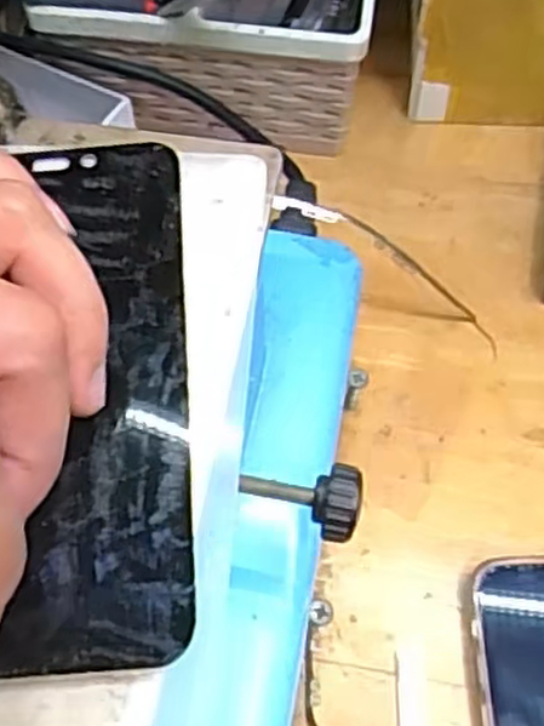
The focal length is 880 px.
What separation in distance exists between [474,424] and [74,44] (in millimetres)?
235

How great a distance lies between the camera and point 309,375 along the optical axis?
0.285 meters

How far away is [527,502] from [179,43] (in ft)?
0.767

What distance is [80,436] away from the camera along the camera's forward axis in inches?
8.16

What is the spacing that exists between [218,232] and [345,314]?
74 mm

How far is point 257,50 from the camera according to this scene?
1.188 feet

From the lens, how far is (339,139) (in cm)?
40.8

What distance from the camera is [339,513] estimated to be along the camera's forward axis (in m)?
0.214

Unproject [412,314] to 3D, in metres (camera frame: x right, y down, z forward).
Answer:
(0.060, -0.021, 0.380)

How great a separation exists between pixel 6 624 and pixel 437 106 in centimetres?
31.6

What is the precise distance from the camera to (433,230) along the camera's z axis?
396 millimetres

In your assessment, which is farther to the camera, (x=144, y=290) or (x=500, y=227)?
(x=500, y=227)

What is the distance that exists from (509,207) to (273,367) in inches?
7.12

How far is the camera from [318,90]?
0.380 metres

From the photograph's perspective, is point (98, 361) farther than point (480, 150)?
No

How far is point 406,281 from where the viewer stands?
38.8 cm

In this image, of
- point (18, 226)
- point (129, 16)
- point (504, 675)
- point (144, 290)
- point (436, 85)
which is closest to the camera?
point (18, 226)

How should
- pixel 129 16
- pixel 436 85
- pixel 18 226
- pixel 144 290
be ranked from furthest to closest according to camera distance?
pixel 436 85
pixel 129 16
pixel 144 290
pixel 18 226

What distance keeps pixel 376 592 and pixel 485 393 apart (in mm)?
93

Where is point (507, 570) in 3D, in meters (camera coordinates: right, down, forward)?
(0.082, 0.072, 0.317)

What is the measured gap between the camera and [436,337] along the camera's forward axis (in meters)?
0.375

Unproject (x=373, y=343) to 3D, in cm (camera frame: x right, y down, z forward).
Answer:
(4.3, -0.9, 37.3)

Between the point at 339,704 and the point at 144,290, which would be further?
the point at 339,704
